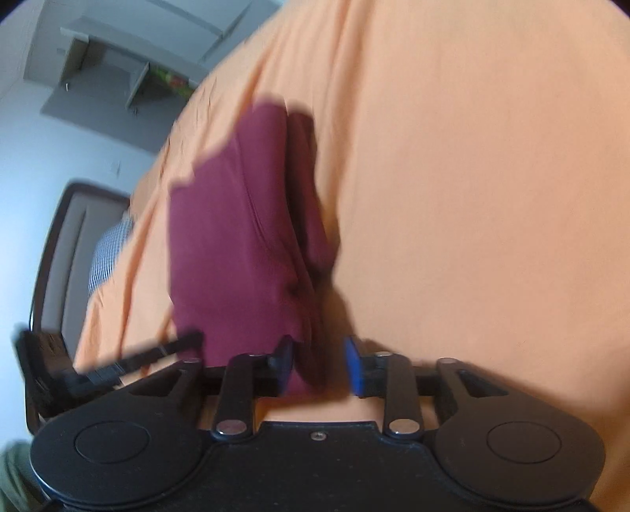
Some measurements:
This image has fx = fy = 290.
depth excess of the surface at (462, 189) over the surface at (272, 361) ... 3.0 cm
less depth (the surface at (130, 176) vs the surface at (435, 259)) ... The surface at (435, 259)
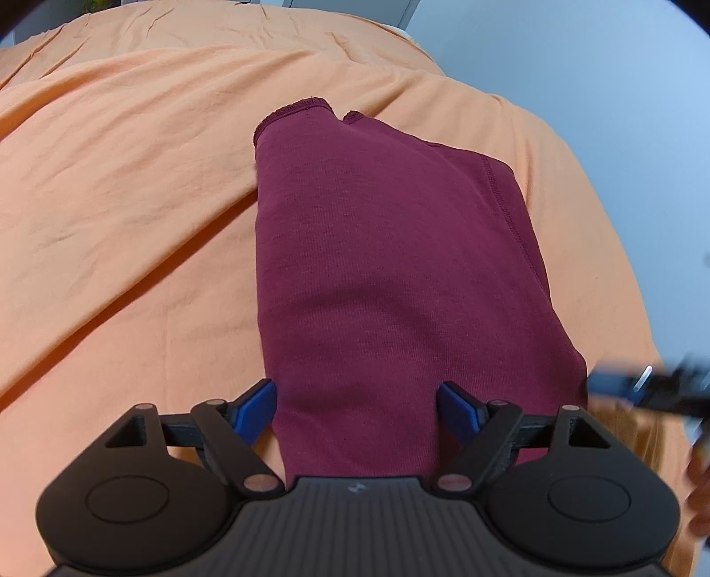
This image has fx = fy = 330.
depth excess of the surface at (542, 104) over the surface at (619, 411) ... 91.9 cm
less depth (the surface at (390, 512) vs the surface at (430, 34)) ... The surface at (390, 512)
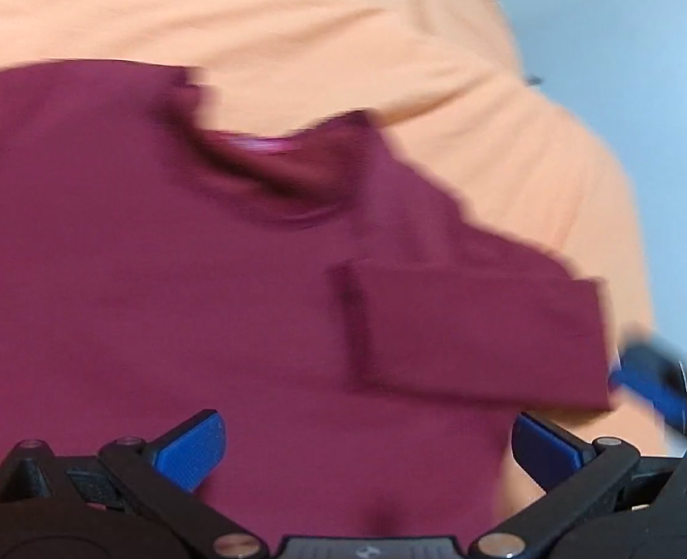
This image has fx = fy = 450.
depth excess of the surface at (498, 339) over the surface at (32, 243) ... 11.8 cm
less depth (the surface at (538, 197) vs the surface at (362, 308)) ... The surface at (362, 308)
